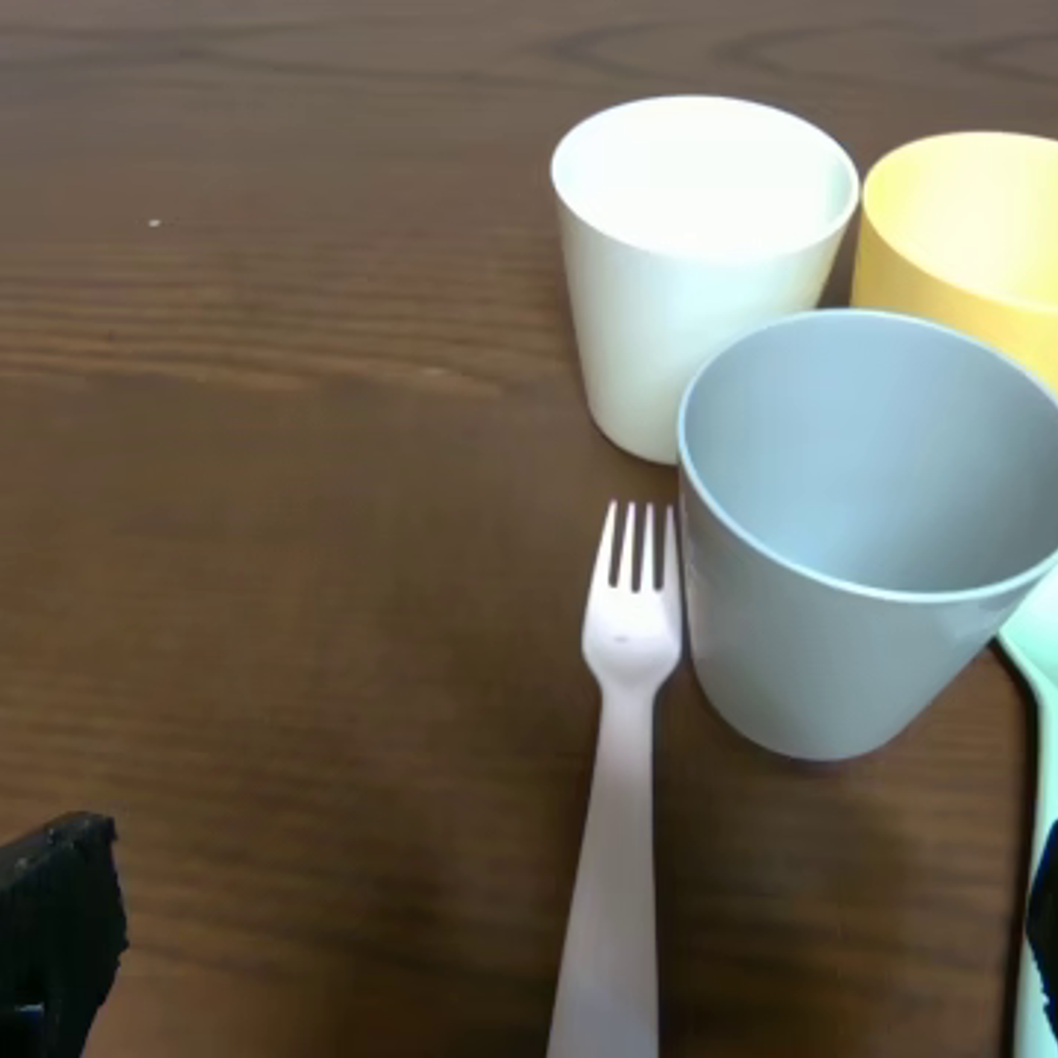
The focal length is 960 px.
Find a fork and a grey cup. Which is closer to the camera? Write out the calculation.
Fork: at (636, 656), depth ≈ 24.2 cm
Grey cup: at (886, 456), depth ≈ 21.9 cm
Compare the depths: 21.9 < 24.2
Closer to the camera: grey cup
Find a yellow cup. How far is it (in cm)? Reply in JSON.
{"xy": [1030, 245], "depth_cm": 25.8}
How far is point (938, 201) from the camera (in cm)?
25.4
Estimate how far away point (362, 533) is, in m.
0.275
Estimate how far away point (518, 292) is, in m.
0.344
